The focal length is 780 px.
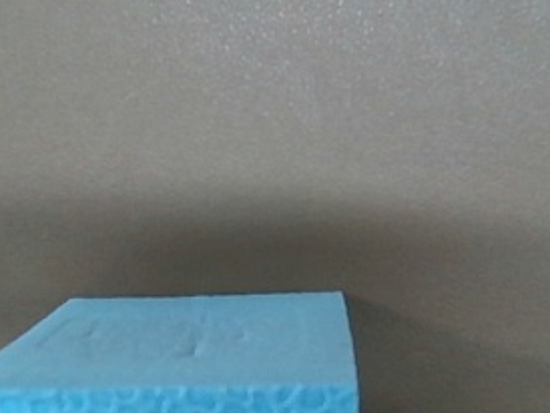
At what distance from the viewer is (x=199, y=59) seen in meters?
0.150

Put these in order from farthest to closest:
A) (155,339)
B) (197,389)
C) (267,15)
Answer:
(267,15) → (155,339) → (197,389)

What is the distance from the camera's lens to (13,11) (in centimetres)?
15.0

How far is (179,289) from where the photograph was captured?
0.515 feet

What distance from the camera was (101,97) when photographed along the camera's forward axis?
0.151 meters

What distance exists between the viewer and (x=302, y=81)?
0.491ft

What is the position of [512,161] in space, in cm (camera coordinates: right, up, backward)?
(4.6, 0.9, -15.0)

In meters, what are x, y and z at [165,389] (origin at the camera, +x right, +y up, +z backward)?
(-0.015, -0.025, -0.104)

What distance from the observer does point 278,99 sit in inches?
5.91

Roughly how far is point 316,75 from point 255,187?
0.025 metres

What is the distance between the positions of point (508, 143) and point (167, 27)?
6.9 centimetres

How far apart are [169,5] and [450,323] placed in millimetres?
83

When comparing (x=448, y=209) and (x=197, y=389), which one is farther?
(x=448, y=209)

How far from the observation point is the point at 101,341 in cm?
12.8

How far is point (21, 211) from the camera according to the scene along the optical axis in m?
0.155

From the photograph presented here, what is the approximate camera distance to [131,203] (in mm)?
154

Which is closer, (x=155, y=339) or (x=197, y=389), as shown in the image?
(x=197, y=389)

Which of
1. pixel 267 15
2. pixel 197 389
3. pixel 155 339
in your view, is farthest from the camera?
pixel 267 15

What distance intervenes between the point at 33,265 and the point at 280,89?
6.1 cm

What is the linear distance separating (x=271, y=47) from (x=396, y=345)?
64 mm

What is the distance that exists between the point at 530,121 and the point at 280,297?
0.194 ft

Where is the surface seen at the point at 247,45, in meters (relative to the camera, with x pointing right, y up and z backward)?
(-0.005, 0.031, -0.149)
